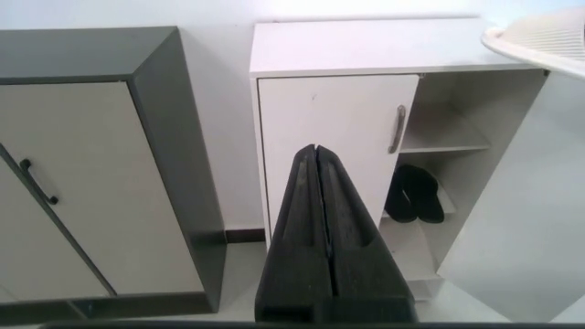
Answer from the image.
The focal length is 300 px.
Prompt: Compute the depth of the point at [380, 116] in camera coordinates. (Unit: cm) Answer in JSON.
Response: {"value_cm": 47.3}

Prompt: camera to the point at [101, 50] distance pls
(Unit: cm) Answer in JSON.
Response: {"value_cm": 50.2}

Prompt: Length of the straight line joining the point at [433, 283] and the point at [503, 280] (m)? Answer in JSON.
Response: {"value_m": 0.238}

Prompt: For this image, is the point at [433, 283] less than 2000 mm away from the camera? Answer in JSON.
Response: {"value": true}

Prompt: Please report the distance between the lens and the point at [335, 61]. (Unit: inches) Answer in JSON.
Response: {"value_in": 17.4}

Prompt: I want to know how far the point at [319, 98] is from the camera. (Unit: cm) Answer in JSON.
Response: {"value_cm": 44.6}

